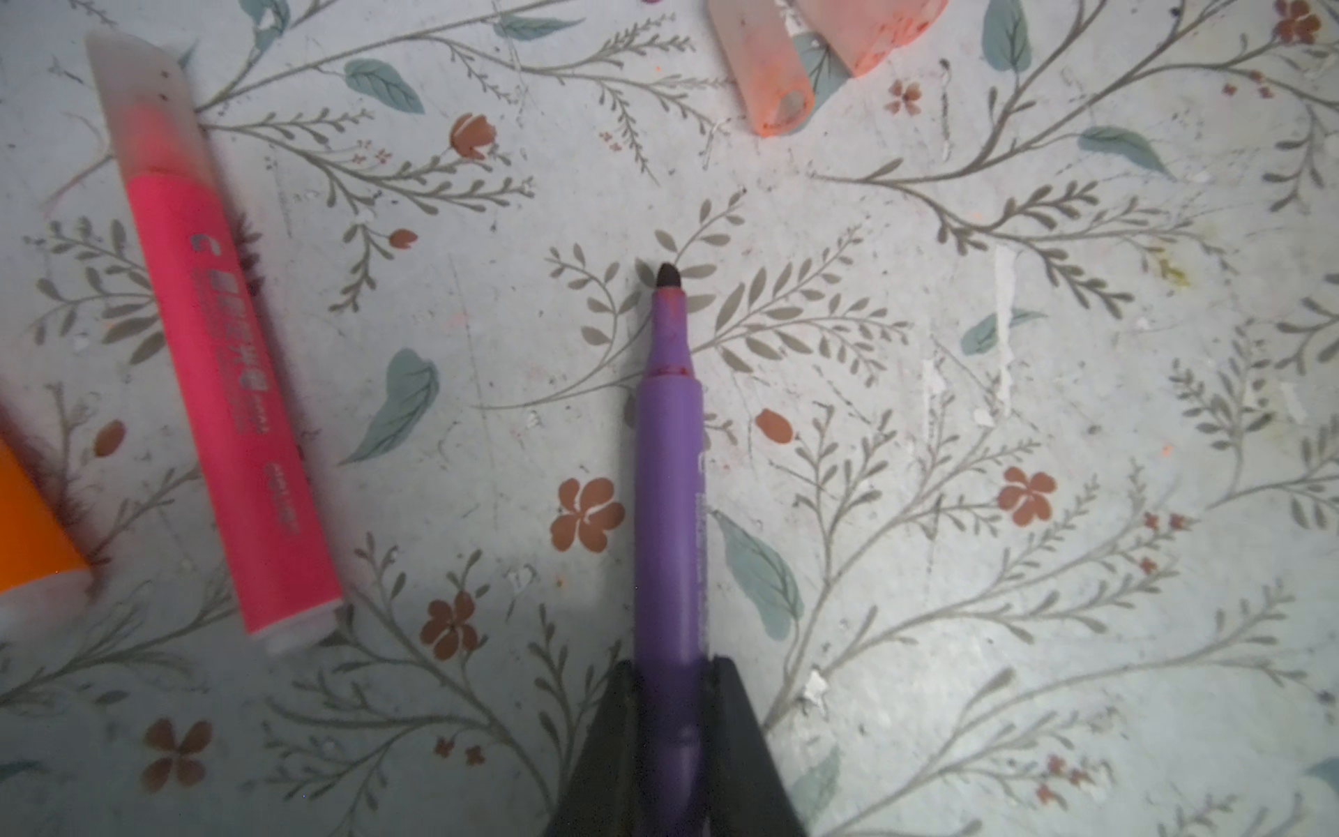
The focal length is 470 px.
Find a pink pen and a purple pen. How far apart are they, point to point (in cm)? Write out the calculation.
Pink pen: at (286, 582), depth: about 9.0 cm
Purple pen: at (671, 524), depth: about 9.1 cm
Difference across the image: about 7.5 cm
Depth difference = 9.1 - 9.0 = 0.1 cm
Straight-line distance = sqrt(difference across the image^2 + depth difference^2) = sqrt(7.5^2 + 0.1^2) = 7.5 cm
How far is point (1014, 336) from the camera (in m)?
0.118
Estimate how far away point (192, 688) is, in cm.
9.7
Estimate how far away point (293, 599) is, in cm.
9.0
